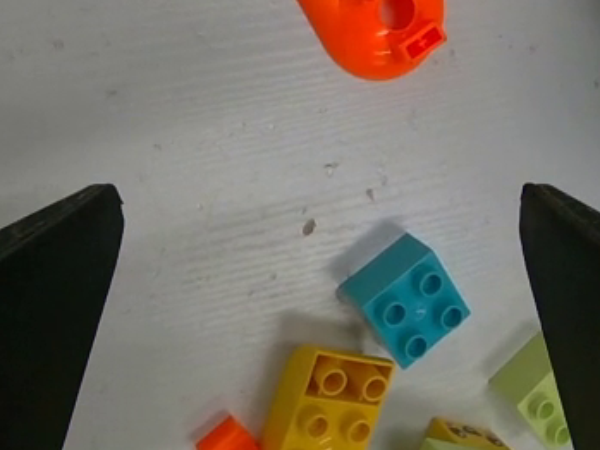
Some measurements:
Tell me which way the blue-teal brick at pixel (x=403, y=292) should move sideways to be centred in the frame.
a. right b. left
b.
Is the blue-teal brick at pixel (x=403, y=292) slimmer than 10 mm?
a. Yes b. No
b.
